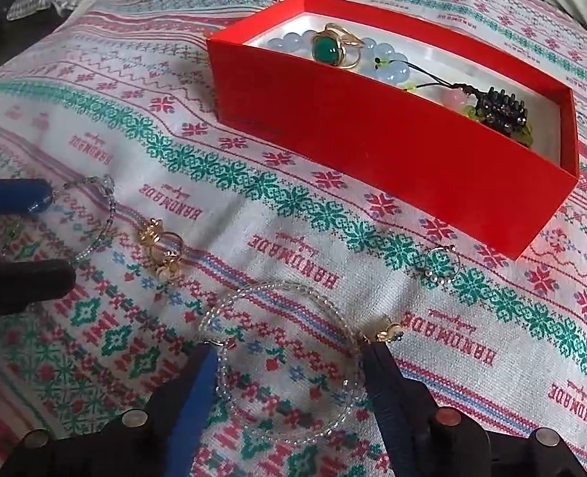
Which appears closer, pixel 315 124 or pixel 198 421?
pixel 198 421

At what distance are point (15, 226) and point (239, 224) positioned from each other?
127 millimetres

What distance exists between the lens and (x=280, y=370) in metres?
0.115

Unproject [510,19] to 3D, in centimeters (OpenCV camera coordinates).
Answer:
(23.1, -24.1, 26.9)

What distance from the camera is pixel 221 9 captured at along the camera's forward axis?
0.888ft

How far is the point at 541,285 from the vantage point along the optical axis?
0.129m

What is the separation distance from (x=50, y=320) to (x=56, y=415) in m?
0.041

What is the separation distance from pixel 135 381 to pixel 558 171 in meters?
0.170

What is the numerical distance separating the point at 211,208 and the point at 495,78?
0.548ft

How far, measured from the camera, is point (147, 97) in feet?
0.633

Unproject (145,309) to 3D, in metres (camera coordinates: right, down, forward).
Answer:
(-0.059, 0.028, 0.129)

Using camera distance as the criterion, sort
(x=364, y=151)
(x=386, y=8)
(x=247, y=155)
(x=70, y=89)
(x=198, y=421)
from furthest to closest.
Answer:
(x=386, y=8), (x=70, y=89), (x=247, y=155), (x=364, y=151), (x=198, y=421)

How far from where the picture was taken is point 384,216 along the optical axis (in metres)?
0.153

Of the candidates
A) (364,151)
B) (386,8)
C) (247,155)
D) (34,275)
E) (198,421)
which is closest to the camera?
(198,421)

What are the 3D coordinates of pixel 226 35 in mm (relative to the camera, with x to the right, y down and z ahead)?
(-34, -107, 159)

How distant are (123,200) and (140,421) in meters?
0.120

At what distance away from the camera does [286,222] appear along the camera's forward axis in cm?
14.9

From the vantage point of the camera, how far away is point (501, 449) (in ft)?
0.202

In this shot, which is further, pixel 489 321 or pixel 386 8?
pixel 386 8

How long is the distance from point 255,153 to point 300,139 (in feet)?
0.078

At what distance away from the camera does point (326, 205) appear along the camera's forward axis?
15.3 centimetres

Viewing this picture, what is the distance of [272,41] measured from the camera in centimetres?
17.6

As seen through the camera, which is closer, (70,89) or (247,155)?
(247,155)
